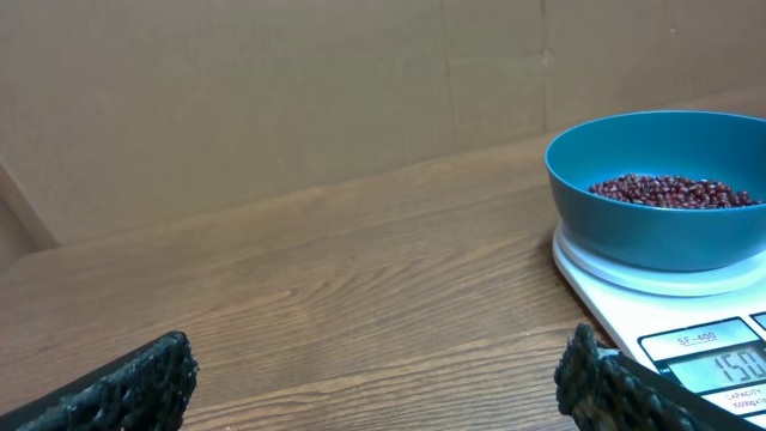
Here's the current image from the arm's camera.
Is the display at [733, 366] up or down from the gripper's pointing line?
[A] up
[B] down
B
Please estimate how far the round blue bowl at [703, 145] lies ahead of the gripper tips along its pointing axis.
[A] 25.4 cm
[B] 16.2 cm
A
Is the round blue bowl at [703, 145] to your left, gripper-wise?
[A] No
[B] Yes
A
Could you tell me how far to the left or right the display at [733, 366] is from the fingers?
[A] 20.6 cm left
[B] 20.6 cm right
B
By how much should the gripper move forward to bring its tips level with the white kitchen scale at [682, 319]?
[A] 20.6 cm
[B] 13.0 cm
B
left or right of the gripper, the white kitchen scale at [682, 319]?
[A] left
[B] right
B
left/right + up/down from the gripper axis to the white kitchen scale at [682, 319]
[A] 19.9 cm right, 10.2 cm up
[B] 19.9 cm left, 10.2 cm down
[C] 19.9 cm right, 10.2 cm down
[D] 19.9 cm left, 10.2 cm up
C
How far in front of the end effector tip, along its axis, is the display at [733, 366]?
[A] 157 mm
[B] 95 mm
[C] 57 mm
B
